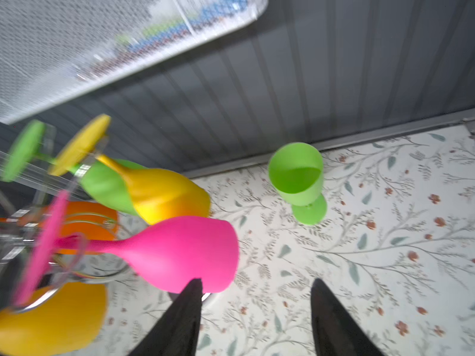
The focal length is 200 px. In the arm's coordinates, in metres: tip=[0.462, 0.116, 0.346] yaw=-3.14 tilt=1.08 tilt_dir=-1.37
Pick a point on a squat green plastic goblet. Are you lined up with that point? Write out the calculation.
Squat green plastic goblet: at (295, 163)
Spot straight below the gripper: (321, 306)
Gap right in the image ≈ 0.004 m
Gap up in the image ≈ 0.198 m
Image right, in the arm's axes = (cos(yaw), sin(yaw)) = (cos(-3.14), sin(-3.14)) = (-1.000, -0.002)
Image up, in the arm's axes = (-sin(yaw), cos(yaw)) = (0.002, -1.000)
Move = gap right * image right + gap up * image up = 0.004 * (-1.000, -0.002) + 0.198 * (0.002, -1.000) = (-0.004, -0.198) m
New position = tip + move = (0.462, 0.116) + (-0.004, -0.198) = (0.458, -0.082) m
Distance to move = sqrt((-0.004)^2 + (-0.198)^2) = 0.198 m
Lined up (within 0.02 m)? 0.198 >= 0.02, so no
